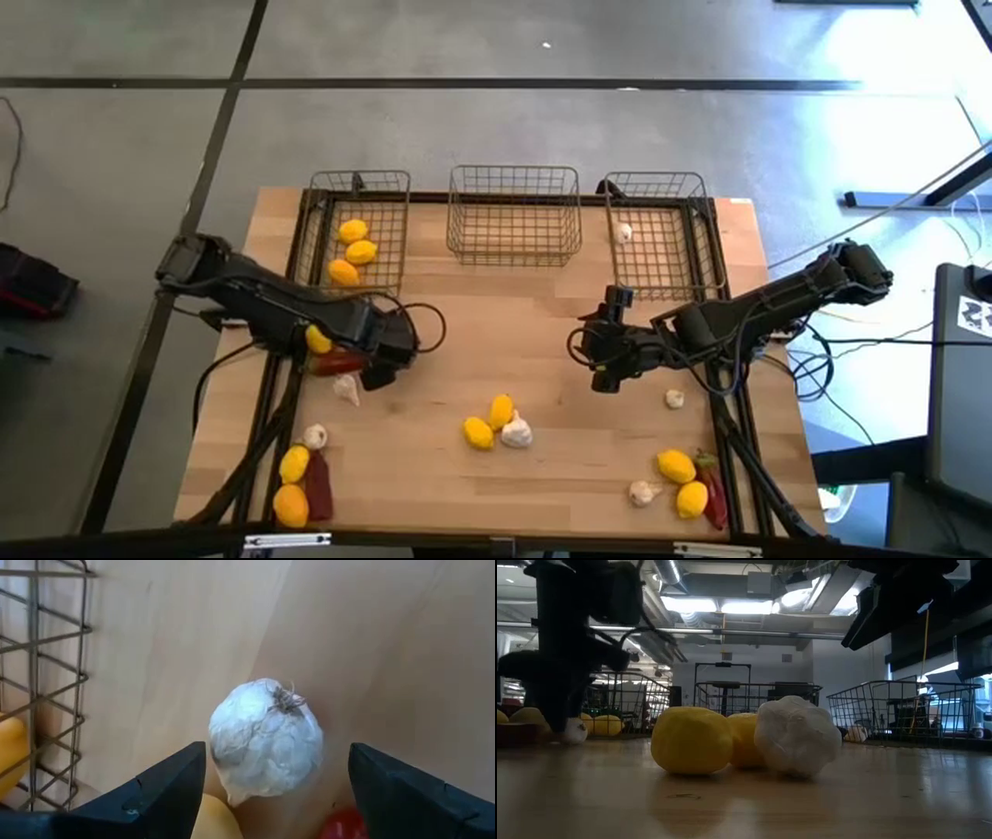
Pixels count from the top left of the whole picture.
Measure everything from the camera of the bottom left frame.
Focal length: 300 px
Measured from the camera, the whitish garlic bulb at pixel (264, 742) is 10.7 centimetres away.
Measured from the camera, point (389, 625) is 11.0 centimetres away.
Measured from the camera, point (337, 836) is 13.5 centimetres away.
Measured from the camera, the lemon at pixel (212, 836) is 13.4 centimetres away.
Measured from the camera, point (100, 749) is 16.8 centimetres away.
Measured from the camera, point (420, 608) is 10.6 centimetres away.
